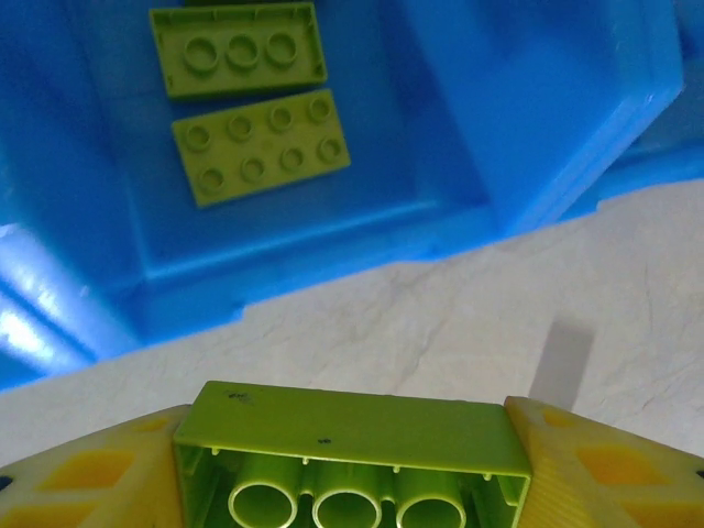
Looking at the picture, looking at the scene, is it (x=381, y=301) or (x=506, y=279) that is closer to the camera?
(x=381, y=301)

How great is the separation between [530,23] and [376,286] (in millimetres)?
122

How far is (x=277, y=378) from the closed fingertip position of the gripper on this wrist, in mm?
108

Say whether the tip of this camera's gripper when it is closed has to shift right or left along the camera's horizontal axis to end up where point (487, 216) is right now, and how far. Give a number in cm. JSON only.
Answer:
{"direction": "right", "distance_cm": 5.1}

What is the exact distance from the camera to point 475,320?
0.226 metres

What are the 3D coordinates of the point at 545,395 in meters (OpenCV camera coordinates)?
(0.113, 0.074, 0.244)

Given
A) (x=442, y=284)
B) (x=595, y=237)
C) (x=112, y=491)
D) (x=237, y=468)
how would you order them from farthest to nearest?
(x=595, y=237) > (x=442, y=284) > (x=237, y=468) > (x=112, y=491)

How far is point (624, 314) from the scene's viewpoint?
260mm

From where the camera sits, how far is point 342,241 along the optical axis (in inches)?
5.73

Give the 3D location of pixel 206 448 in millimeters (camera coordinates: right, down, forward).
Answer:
(-26, 34, 79)

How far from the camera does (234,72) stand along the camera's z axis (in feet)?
0.549

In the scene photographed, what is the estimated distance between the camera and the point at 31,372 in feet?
0.372

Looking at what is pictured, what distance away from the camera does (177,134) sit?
15.6cm

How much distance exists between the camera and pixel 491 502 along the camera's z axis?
82mm

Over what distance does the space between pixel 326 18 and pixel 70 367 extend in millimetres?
170

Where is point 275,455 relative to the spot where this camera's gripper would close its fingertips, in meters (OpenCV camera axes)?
(-0.014, -0.001, -0.015)

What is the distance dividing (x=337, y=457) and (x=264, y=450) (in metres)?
0.012

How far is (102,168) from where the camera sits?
144mm

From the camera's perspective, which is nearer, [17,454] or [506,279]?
[17,454]

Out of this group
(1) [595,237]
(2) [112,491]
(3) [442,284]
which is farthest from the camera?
(1) [595,237]

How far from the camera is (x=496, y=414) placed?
0.292 ft

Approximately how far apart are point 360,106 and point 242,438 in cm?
16.1

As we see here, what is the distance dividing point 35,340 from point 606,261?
275mm

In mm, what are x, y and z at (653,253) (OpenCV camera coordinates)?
(192, -7, 266)

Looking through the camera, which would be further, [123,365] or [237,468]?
[123,365]

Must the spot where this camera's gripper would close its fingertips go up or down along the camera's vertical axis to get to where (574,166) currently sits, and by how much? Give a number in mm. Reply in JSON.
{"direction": "up", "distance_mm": 64}

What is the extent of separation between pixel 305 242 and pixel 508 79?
0.098 metres
